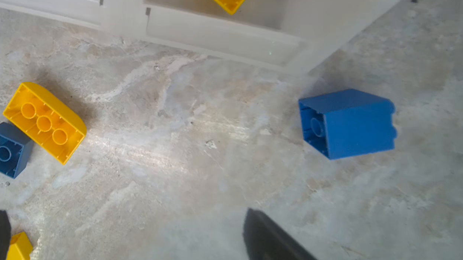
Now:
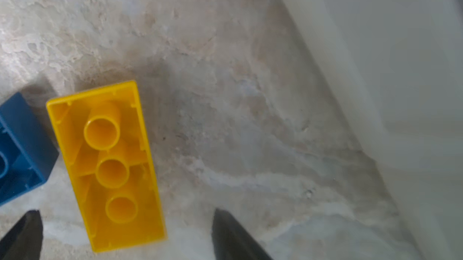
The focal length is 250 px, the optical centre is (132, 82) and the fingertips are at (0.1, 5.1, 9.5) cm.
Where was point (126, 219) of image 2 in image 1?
[65, 141]
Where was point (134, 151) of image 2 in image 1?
[47, 108]
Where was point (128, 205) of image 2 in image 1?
[62, 133]
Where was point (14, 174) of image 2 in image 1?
[18, 155]
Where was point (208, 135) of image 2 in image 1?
[87, 79]
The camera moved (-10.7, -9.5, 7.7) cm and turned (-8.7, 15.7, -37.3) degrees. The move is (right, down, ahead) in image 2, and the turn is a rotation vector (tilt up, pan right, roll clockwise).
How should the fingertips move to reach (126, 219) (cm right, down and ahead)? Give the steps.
In image 1: (65, 141)
Lens distortion: small
Without the rotation = (65, 141) rotated by (8.7, -15.7, 37.3) degrees = (-24, 27)
Disparity in y = 27 − 219 = -192 px
Pixels from centre = 27 − 82 = -55 px
Depth = (focal length × move down − pixels from centre × move ahead) ÷ disparity = (250 × (-9.5) − (-55) × 7.7) ÷ (-192) = (-2375 − (-423.5)) ÷ (-192) = -1951.5 ÷ (-192) = 10.2 cm
Right of the camera ≈ -0.3 cm
Down from the camera ≈ 5.2 cm
Offset = (right, down, depth) − fingertips = (-0.3, 5.2, 10.2) − (0.1, 5.1, 9.5) = (-0.4, 0.1, 0.7) cm
Between the fingers? maybe
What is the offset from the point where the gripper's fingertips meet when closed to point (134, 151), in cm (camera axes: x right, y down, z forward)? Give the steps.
In image 1: (47, 108)
Lens distortion: small
Without the rotation = (47, 108) rotated by (8.7, -15.7, 37.3) degrees = (-21, -17)
Disparity in y = -17 − 151 = -168 px
Pixels from centre = -17 − 82 = -99 px
Depth = (focal length × move down − pixels from centre × move ahead) ÷ disparity = (250 × (-9.5) − (-99) × 7.7) ÷ (-168) = (-2375 − (-762.3)) ÷ (-168) = -1612.7 ÷ (-168) = 9.6 cm
Right of the camera ≈ 0.1 cm
Down from the camera ≈ 2.5 cm
Offset = (right, down, depth) − fingertips = (0.1, 2.5, 9.6) − (0.1, 5.1, 9.5) = (0.0, -2.6, 0.1) cm
Between the fingers? no
